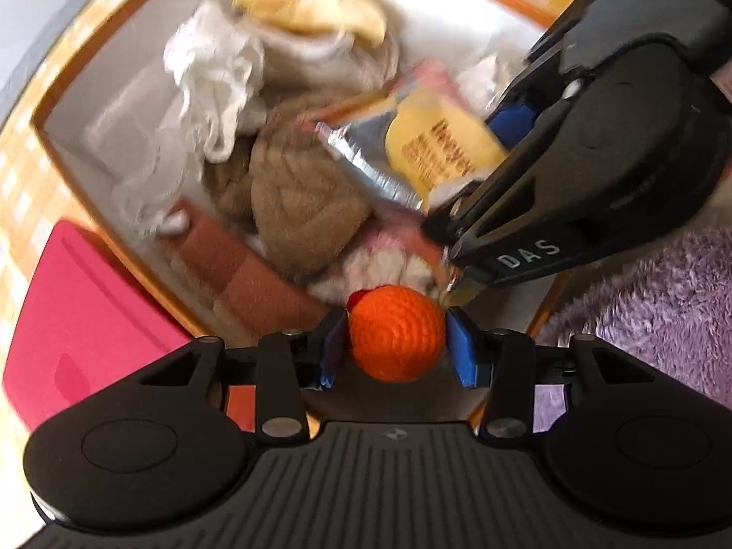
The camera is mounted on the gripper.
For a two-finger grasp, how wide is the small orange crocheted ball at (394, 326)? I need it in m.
About 0.033 meters
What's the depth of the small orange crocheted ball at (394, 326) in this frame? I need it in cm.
About 12.5 centimeters
